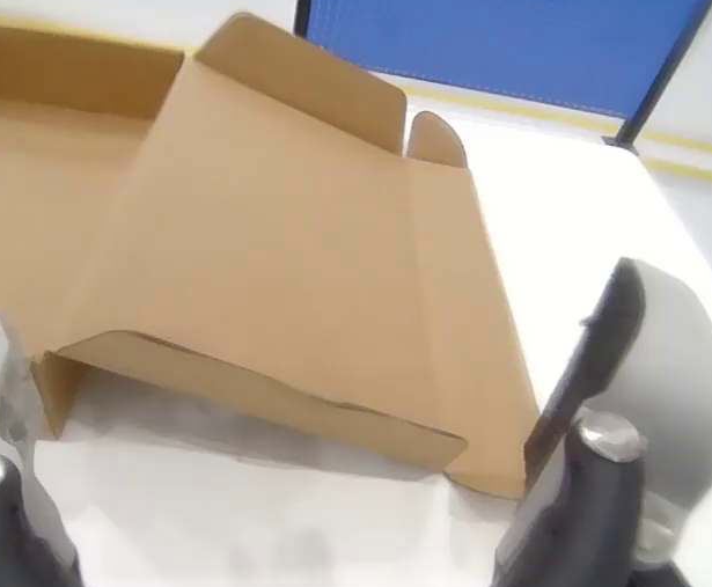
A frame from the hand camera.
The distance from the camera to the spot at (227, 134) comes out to 39 cm.
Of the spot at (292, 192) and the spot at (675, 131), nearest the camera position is the spot at (292, 192).
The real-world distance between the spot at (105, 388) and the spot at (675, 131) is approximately 300 cm.
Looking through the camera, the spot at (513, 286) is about 43 cm away.
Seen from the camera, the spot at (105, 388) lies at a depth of 29 cm.
